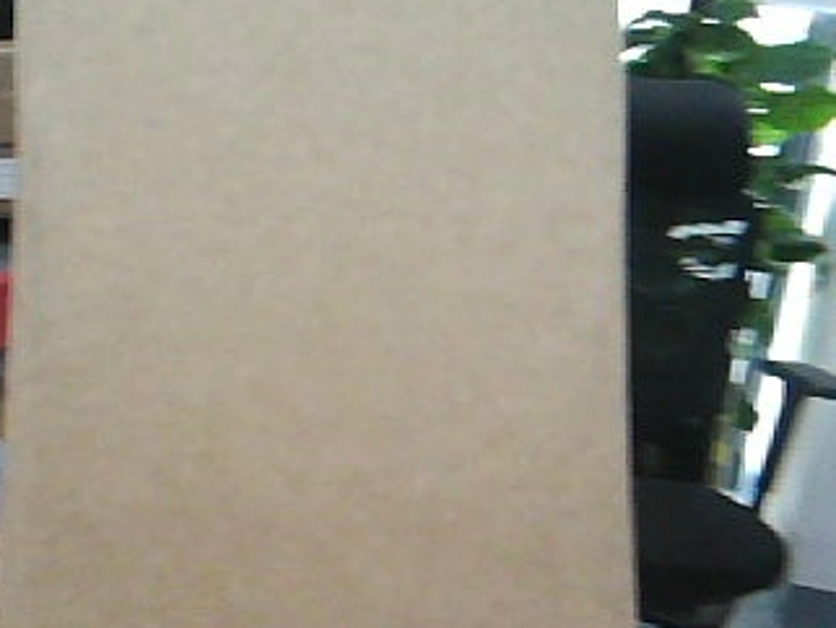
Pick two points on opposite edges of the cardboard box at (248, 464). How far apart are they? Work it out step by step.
Real span ≈ 4.5 cm
Endpoints: (6, 464), (627, 464)
Span in pixels = 627 - 6 = 621 px
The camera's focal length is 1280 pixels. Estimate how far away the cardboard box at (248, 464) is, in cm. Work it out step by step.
Depth = focal length * real span / span in pixels = 1280 * 4.5 / 621 = 9.3 cm
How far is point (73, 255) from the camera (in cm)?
9.4
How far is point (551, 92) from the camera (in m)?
0.095
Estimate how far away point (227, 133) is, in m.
0.095
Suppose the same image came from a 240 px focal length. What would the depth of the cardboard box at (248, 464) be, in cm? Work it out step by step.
Depth = focal length * real span / span in pixels = 240 * 4.5 / 621 = 1.7 cm
